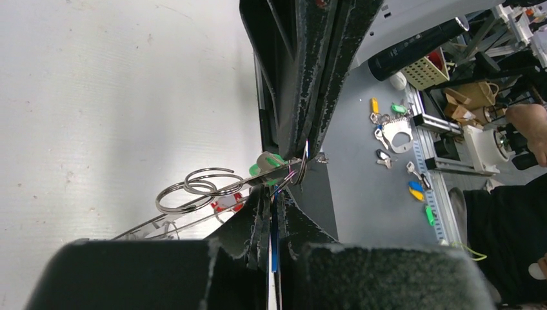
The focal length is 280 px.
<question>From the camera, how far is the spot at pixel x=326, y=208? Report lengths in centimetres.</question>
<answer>47.4 cm.</answer>
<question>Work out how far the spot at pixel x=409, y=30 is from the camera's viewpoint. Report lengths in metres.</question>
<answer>0.346 m.</answer>
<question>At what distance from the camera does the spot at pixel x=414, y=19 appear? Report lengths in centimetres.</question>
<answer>33.3 cm.</answer>
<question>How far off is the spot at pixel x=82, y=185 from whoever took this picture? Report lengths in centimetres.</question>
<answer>28.5 cm.</answer>
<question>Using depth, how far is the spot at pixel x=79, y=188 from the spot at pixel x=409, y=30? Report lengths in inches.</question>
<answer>16.5 in.</answer>
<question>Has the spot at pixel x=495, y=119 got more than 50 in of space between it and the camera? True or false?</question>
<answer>True.</answer>
